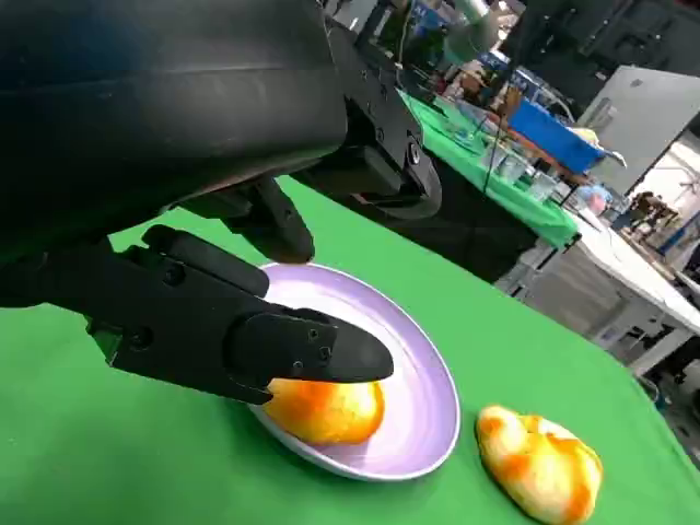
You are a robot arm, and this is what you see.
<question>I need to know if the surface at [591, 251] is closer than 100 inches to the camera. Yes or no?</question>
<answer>Yes.</answer>
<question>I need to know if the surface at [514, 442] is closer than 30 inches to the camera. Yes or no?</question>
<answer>Yes.</answer>
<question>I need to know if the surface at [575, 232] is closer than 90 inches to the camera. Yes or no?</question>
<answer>Yes.</answer>
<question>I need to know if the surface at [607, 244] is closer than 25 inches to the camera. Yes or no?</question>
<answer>No.</answer>
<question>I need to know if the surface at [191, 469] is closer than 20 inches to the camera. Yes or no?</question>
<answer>Yes.</answer>
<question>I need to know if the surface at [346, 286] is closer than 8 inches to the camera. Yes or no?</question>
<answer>No.</answer>
